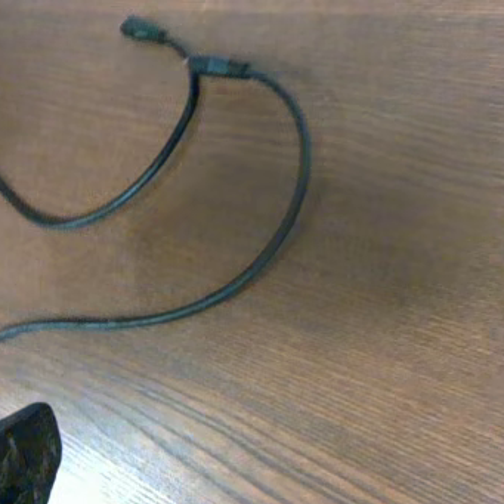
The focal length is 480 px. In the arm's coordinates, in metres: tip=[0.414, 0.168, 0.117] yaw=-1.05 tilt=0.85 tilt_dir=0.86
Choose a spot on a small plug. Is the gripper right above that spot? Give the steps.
Small plug: pixel (209, 65)
Going straight down, the gripper lands at: (398, 442)
Error right in the picture: about -0.103 m
Error up in the picture: about 0.226 m
Picture right, in the arm's axes = (cos(yaw), sin(yaw)) = (cos(-1.05), sin(-1.05)) = (0.498, -0.867)
Picture up, in the arm's axes = (-sin(yaw), cos(yaw)) = (0.867, 0.498)
Move = error right * picture right + error up * picture up = -0.103 * (0.498, -0.867) + 0.226 * (0.867, 0.498) = (0.145, 0.202) m
Goal = tip + move = (0.414, 0.168) + (0.145, 0.202) = (0.559, 0.370) m
Distance to move = sqrt(0.145^2 + 0.202^2) = 0.249 m
Lined up (within 0.02 m)? 0.249 >= 0.02, so no
